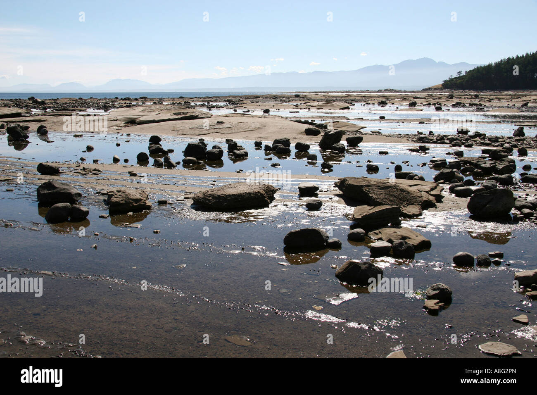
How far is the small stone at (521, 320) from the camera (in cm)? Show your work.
Edge pixels: (511, 318), (528, 323)
Physical size ≈ 20.2 cm
Size in pixels = √((528 − 511)² + (323 − 318)²) = 18 px
Focal length ≈ 390 px
Distance = focal length × physical size ÷ size in pixels = 390 × 20.2 ÷ 18 = 437.7 cm
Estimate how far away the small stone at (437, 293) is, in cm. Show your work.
Edge pixels: (425, 293), (452, 293)
Physical size ≈ 33.7 cm
Size in pixels = 452 − 425 = 27 px
Distance = focal length × physical size ÷ size in pixels = 390 × 33.7 ÷ 27 = 486.8 cm
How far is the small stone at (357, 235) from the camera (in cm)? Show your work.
Edge pixels: (347, 235), (365, 235)
Physical size ≈ 32.7 cm
Size in pixels = 365 − 347 = 18 px
Distance = focal length × physical size ÷ size in pixels = 390 × 32.7 ÷ 18 = 708.5 cm
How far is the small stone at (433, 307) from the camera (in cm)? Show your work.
Edge pixels: (423, 306), (444, 306)
Physical size ≈ 26.0 cm
Size in pixels = 444 − 423 = 21 px
Distance = focal length × physical size ÷ size in pixels = 390 × 26.0 ÷ 21 = 482.9 cm
